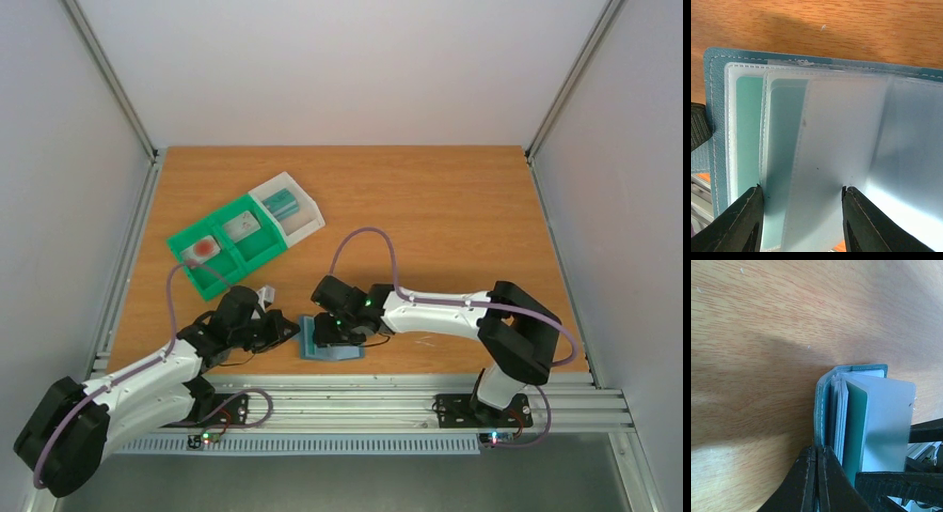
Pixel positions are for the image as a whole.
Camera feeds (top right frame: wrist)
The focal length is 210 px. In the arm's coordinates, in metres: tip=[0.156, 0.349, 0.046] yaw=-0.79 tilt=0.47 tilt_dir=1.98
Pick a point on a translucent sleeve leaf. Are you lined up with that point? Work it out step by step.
Translucent sleeve leaf: pixel (835, 158)
Going straight down, the gripper lands at: (803, 197)
Offset right in the image ~ 0.012 m
Offset up in the image ~ 0.019 m
Image right, in the arm's axes = (cos(yaw), sin(yaw)) = (cos(-0.79), sin(-0.79)) = (0.704, -0.710)
Image up, in the arm's axes = (-sin(yaw), cos(yaw)) = (0.710, 0.704)
Move = offset right * image right + offset up * image up = 0.012 * (0.704, -0.710) + 0.019 * (0.710, 0.704) = (0.022, 0.005) m
Target = tip + move = (0.156, 0.349) + (0.022, 0.005) = (0.178, 0.354) m
Distance to move = sqrt(0.022**2 + 0.005**2) = 0.023 m
Lined up (within 0.02 m)? 0.023 >= 0.02, so no
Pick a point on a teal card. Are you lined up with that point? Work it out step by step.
Teal card: pixel (748, 132)
Going straight down, the gripper lands at: (803, 197)
Offset right in the image ~ -0.026 m
Offset up in the image ~ 0.029 m
Image right, in the arm's axes = (cos(yaw), sin(yaw)) = (cos(-0.79), sin(-0.79)) = (0.704, -0.710)
Image up, in the arm's axes = (-sin(yaw), cos(yaw)) = (0.710, 0.704)
Move = offset right * image right + offset up * image up = -0.026 * (0.704, -0.710) + 0.029 * (0.710, 0.704) = (0.002, 0.039) m
Target = tip + move = (0.156, 0.349) + (0.002, 0.039) = (0.158, 0.388) m
Distance to move = sqrt(0.002**2 + 0.039**2) = 0.039 m
Lined up (within 0.02 m)? 0.039 >= 0.02, so no
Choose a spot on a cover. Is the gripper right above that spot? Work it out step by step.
Cover: pixel (714, 105)
Going straight down, the gripper lands at: (803, 197)
Offset right in the image ~ -0.042 m
Offset up in the image ~ 0.040 m
Image right, in the arm's axes = (cos(yaw), sin(yaw)) = (cos(-0.79), sin(-0.79)) = (0.704, -0.710)
Image up, in the arm's axes = (-sin(yaw), cos(yaw)) = (0.710, 0.704)
Move = offset right * image right + offset up * image up = -0.042 * (0.704, -0.710) + 0.040 * (0.710, 0.704) = (-0.001, 0.058) m
Target = tip + move = (0.156, 0.349) + (-0.001, 0.058) = (0.155, 0.407) m
Distance to move = sqrt((-0.001)**2 + 0.058**2) = 0.058 m
Lined up (within 0.02 m)? 0.058 >= 0.02, so no
